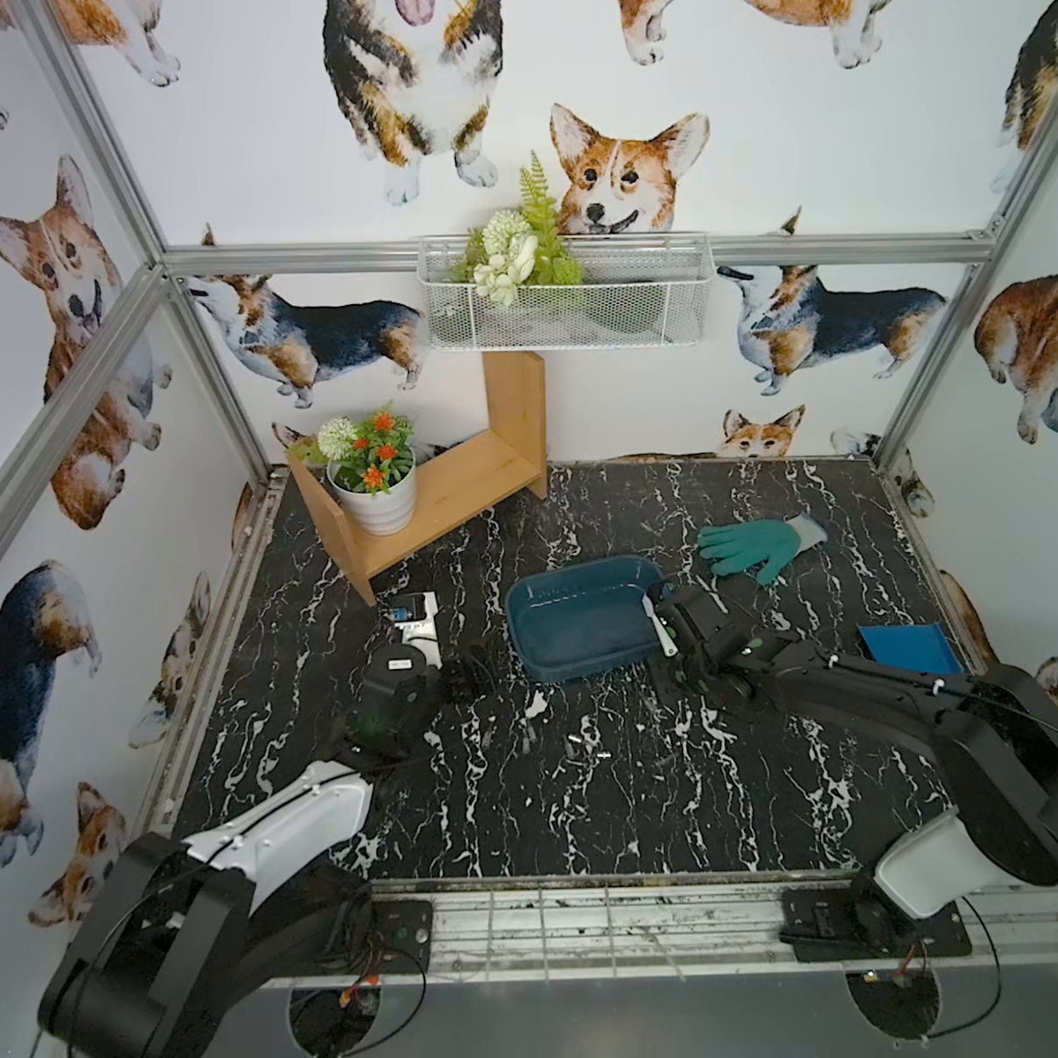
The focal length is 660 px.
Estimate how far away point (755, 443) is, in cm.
126.7
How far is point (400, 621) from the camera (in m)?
0.756
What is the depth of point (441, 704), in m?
0.764
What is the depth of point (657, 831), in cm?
83.2
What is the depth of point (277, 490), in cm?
124.4
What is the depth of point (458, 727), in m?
0.919
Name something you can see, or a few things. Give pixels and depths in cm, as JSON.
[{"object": "green work glove", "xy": [772, 547], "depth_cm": 110.1}, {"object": "white pot with flowers", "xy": [370, 461], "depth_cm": 94.3}, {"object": "wooden shelf", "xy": [465, 477], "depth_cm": 116.2}]
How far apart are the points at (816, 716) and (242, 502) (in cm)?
104.2
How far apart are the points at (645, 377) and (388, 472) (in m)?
0.482
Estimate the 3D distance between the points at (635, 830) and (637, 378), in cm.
71.4
